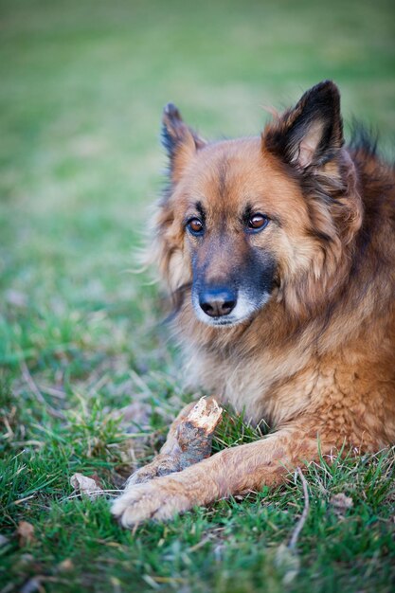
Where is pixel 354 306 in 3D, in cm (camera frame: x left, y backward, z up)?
(-85, -296, -5)

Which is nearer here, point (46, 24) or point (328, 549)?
point (328, 549)

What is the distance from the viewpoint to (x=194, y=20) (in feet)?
78.1

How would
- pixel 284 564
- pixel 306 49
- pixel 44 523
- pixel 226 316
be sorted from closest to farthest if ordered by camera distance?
pixel 284 564
pixel 44 523
pixel 226 316
pixel 306 49

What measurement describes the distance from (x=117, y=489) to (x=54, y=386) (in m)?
1.45

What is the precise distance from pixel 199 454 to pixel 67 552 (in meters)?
0.81

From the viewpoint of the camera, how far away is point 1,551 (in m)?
2.24

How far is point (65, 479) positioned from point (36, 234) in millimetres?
4753

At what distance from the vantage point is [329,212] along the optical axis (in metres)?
2.94

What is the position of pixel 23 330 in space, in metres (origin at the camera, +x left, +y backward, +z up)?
(1.52, -4.75, -0.29)

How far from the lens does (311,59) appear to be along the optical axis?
1670 centimetres

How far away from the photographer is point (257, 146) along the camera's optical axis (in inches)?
124

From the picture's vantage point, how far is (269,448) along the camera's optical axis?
277 centimetres

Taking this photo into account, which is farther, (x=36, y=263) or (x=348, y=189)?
(x=36, y=263)

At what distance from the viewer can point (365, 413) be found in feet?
9.32

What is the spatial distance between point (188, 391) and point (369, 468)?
1.39 m

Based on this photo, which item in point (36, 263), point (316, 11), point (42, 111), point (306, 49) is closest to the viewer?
point (36, 263)

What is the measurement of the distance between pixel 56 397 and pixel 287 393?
1.83 meters

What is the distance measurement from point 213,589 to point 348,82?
13.8 meters

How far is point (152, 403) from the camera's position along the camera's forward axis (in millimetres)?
3697

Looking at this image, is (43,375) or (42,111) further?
(42,111)

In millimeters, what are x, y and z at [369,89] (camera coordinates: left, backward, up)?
(-4000, -12680, 4802)

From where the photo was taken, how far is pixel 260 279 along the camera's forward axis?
9.77 ft
